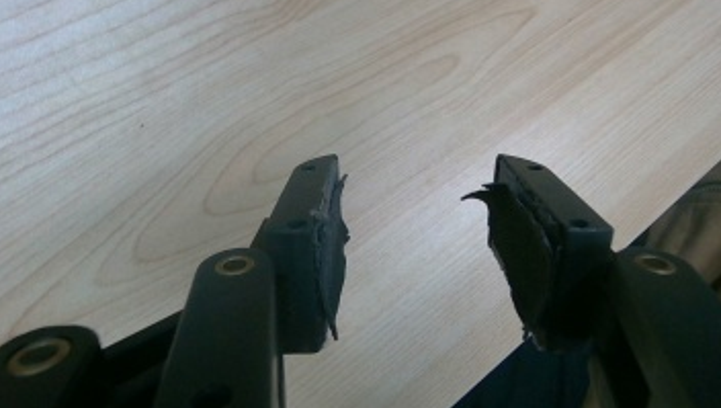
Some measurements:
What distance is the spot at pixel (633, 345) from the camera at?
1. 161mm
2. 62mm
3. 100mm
2
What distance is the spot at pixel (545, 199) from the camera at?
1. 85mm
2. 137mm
1
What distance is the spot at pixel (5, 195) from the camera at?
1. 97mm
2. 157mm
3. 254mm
2
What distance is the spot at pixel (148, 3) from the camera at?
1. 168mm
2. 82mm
1
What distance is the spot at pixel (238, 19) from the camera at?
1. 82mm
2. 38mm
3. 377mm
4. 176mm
4
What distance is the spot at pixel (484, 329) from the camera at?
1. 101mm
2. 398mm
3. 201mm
3
